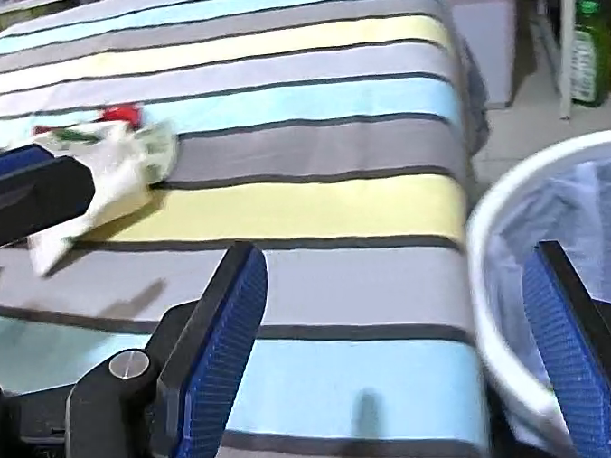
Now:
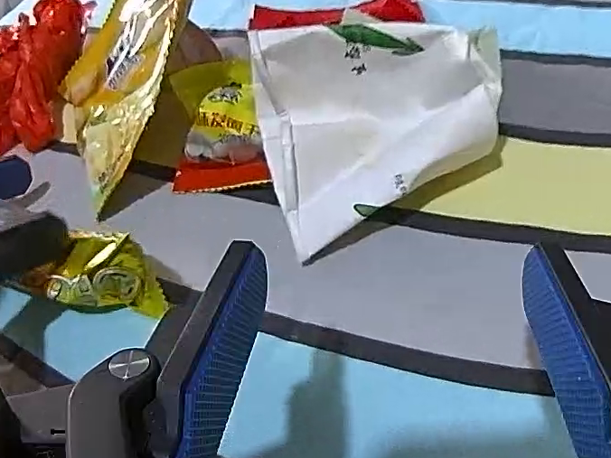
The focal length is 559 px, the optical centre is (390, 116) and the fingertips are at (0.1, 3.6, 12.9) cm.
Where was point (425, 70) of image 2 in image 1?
[101, 152]
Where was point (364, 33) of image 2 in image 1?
[68, 135]
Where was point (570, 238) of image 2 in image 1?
[190, 244]
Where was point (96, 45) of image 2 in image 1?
out of view
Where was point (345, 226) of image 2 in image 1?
[61, 252]
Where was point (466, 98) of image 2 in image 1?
[121, 168]
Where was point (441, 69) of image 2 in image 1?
[108, 151]
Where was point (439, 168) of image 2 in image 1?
[108, 215]
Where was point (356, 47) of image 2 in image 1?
[66, 143]
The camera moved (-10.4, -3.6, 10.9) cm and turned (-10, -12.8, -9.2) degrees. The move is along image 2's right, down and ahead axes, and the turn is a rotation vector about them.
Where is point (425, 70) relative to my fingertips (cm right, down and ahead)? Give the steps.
Same point in image 1: (101, 152)
Lens distortion: too large to triangulate
Estimated depth ≈ 19.1 cm
Right of the camera = (x - centre x) * depth / focal length = (425 - 390) * 19.1 / 559 = 1.2 cm
Down from the camera = (y - centre y) * depth / focal length = (70 - 116) * 19.1 / 559 = -1.6 cm
From the fingertips = (right, down, depth) - fingertips = (1.2, -1.6, 19.1) - (0.1, 3.6, 12.9) = (1.1, -5.2, 6.2) cm
Would closing now pinch that exact spot? no
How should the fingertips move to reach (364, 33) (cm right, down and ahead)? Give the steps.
Same point in image 1: (68, 135)
Lens distortion: too large to triangulate
Estimated depth ≈ 20.0 cm
Right of the camera = (x - centre x) * depth / focal length = (364 - 390) * 20.0 / 559 = -0.9 cm
Down from the camera = (y - centre y) * depth / focal length = (33 - 116) * 20.0 / 559 = -3.0 cm
From the fingertips = (right, down, depth) - fingertips = (-0.9, -3.0, 20.0) - (0.1, 3.6, 12.9) = (-1.0, -6.6, 7.1) cm
Would closing now pinch that exact spot? no
